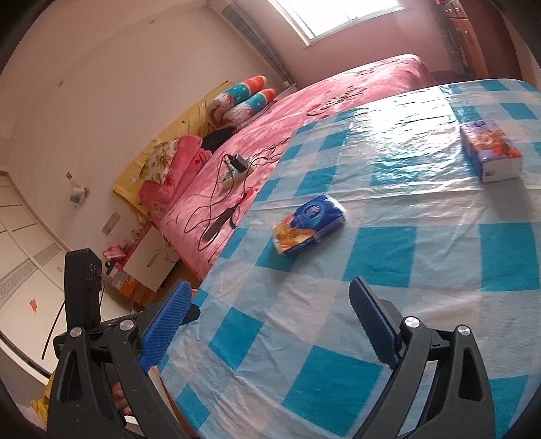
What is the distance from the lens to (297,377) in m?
0.122

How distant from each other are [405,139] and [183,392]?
0.410 m

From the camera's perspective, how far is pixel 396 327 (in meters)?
0.065

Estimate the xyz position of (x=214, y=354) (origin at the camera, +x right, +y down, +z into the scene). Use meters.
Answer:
(-0.061, 0.138, 0.181)

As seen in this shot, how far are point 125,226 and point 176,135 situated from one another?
3.600 feet

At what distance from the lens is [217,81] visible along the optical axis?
2140 mm

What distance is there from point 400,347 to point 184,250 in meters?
0.830

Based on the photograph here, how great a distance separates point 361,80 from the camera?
2.697 feet

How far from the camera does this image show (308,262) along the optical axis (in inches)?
7.72

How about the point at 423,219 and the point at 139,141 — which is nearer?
the point at 423,219

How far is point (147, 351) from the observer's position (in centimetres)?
5.7

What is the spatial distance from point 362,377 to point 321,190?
215 millimetres

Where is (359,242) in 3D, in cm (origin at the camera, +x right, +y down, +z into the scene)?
(7.7, 1.7, 17.3)

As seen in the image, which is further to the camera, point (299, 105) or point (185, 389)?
point (299, 105)

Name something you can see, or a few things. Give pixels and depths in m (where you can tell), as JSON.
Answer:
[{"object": "soft tissue pack", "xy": [309, 223], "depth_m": 0.211}, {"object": "small tissue box", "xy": [490, 152]}]

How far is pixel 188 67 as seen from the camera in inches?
74.42

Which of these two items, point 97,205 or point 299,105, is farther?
point 97,205

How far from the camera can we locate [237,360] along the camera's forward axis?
0.162 metres
